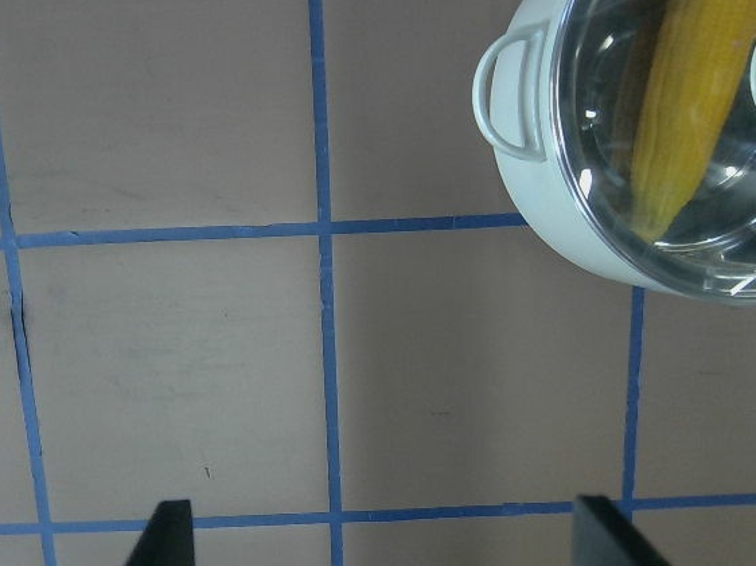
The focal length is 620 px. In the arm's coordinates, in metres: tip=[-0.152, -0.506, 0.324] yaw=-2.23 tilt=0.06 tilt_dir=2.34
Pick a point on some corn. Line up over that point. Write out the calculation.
Corn: at (706, 36)
Going straight down, the gripper lands at: (348, 295)
Error right in the picture ≈ 0.207 m
Error up in the picture ≈ 0.168 m
Picture right, in the arm's axes = (cos(yaw), sin(yaw)) = (cos(-2.23), sin(-2.23)) = (-0.612, -0.790)
Picture up, in the arm's axes = (-sin(yaw), cos(yaw)) = (0.790, -0.612)
Move = error right * picture right + error up * picture up = 0.207 * (-0.612, -0.790) + 0.168 * (0.790, -0.612) = (0.006, -0.266) m
New position = tip + move = (-0.152, -0.506) + (0.006, -0.266) = (-0.146, -0.772) m
Distance to move = sqrt(0.006^2 + (-0.266)^2) = 0.266 m
Lined up before the move (within 0.02 m)? 0.266 >= 0.02, so no
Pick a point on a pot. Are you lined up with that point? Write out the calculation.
Pot: at (569, 65)
Going straight down, the gripper lands at: (348, 295)
Error right in the picture ≈ 0.115 m
Error up in the picture ≈ 0.146 m
Picture right, in the arm's axes = (cos(yaw), sin(yaw)) = (cos(-2.23), sin(-2.23)) = (-0.612, -0.790)
Picture up, in the arm's axes = (-sin(yaw), cos(yaw)) = (0.790, -0.612)
Move = error right * picture right + error up * picture up = 0.115 * (-0.612, -0.790) + 0.146 * (0.790, -0.612) = (0.045, -0.180) m
New position = tip + move = (-0.152, -0.506) + (0.045, -0.180) = (-0.107, -0.686) m
Distance to move = sqrt(0.045^2 + (-0.180)^2) = 0.186 m
Lined up (within 0.02 m)? 0.186 >= 0.02, so no
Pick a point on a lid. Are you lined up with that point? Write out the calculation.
Lid: at (653, 88)
Going straight down, the gripper lands at: (348, 295)
Error right in the picture ≈ 0.188 m
Error up in the picture ≈ 0.143 m
Picture right, in the arm's axes = (cos(yaw), sin(yaw)) = (cos(-2.23), sin(-2.23)) = (-0.612, -0.790)
Picture up, in the arm's axes = (-sin(yaw), cos(yaw)) = (0.790, -0.612)
Move = error right * picture right + error up * picture up = 0.188 * (-0.612, -0.790) + 0.143 * (0.790, -0.612) = (-0.002, -0.236) m
New position = tip + move = (-0.152, -0.506) + (-0.002, -0.236) = (-0.154, -0.742) m
Distance to move = sqrt((-0.002)^2 + (-0.236)^2) = 0.236 m
Lined up (within 0.02 m)? 0.236 >= 0.02, so no
